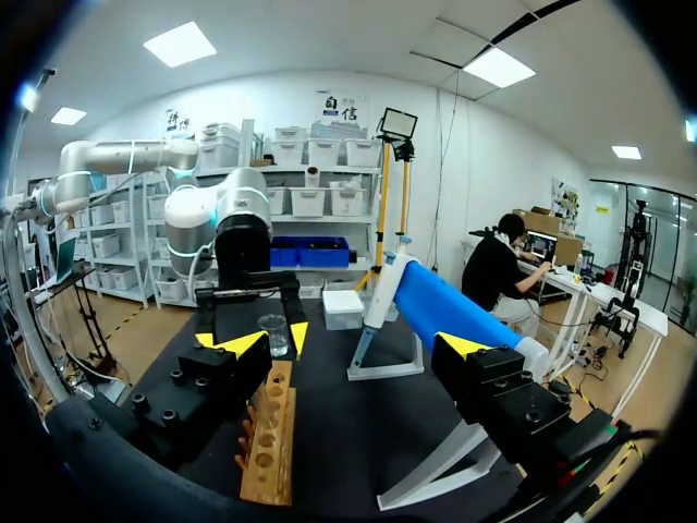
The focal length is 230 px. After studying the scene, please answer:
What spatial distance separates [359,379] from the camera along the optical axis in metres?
0.423

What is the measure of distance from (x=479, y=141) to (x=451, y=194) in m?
0.910

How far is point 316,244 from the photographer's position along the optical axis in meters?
2.183

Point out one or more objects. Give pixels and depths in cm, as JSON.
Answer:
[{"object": "rack", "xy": [268, 437], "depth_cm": 20.0}]

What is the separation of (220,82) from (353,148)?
1.975m

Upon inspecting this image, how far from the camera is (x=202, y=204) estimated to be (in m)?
0.329

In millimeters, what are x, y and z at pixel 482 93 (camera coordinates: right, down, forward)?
(1629, -2026, 2003)

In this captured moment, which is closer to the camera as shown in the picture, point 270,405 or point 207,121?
point 270,405

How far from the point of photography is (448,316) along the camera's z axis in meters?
0.205

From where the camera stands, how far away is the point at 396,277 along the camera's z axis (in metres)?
0.323

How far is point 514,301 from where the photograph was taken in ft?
4.303

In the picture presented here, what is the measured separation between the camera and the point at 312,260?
1.864 meters

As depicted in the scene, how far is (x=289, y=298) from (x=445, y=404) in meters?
0.349

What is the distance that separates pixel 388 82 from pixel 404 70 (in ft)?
0.884

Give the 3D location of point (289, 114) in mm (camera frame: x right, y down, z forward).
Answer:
(-683, -1492, 2063)

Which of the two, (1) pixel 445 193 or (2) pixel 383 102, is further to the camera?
(1) pixel 445 193

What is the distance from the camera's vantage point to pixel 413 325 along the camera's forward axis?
26.2 centimetres
